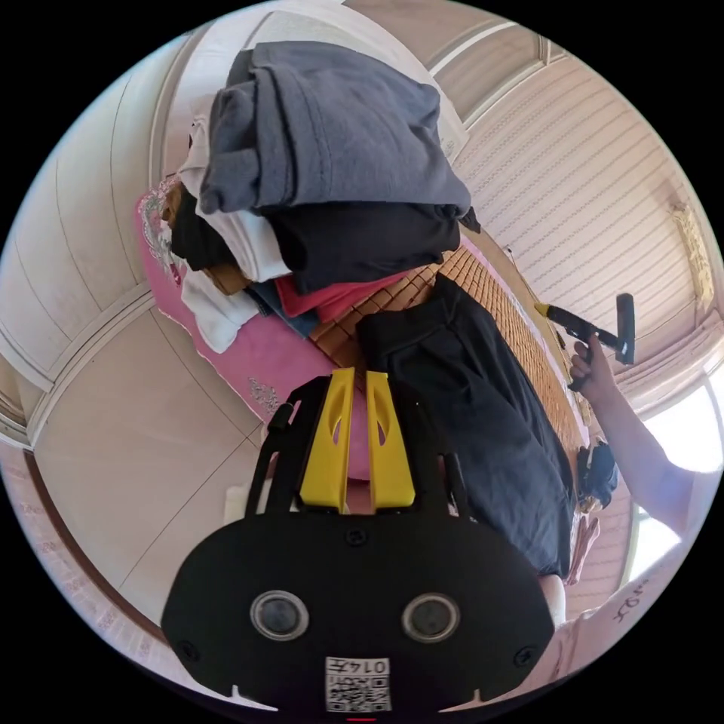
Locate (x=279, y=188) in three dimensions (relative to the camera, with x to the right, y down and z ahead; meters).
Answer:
(-0.042, -0.091, 0.079)

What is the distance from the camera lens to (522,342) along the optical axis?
0.76 m

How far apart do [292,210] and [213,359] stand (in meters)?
0.51

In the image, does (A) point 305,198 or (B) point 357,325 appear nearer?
(A) point 305,198

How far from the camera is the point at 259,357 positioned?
279mm

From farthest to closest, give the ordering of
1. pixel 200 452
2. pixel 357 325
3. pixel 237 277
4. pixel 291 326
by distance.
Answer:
1. pixel 200 452
2. pixel 357 325
3. pixel 291 326
4. pixel 237 277

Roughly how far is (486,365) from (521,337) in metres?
0.60

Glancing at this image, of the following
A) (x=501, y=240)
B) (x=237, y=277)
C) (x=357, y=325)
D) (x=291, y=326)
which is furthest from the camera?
(x=501, y=240)

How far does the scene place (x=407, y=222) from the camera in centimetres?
17.2

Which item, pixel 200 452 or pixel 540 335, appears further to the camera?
pixel 540 335

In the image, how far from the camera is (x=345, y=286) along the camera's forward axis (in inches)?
8.81

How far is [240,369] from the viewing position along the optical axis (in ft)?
1.18

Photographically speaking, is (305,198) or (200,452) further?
(200,452)

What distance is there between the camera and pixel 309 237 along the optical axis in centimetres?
10.9

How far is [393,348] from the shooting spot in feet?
0.95

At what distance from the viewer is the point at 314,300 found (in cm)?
19.3

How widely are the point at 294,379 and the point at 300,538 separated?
24.6cm

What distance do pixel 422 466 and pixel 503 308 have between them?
3.141 feet

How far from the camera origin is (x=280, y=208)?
0.10 meters

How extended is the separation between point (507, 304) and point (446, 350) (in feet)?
2.63

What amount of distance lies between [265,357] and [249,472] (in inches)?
24.16

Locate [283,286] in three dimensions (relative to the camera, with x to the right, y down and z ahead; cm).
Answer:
(-7.4, -7.7, 18.1)

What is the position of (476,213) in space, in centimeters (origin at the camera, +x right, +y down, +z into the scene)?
(113.9, -157.9, 162.1)
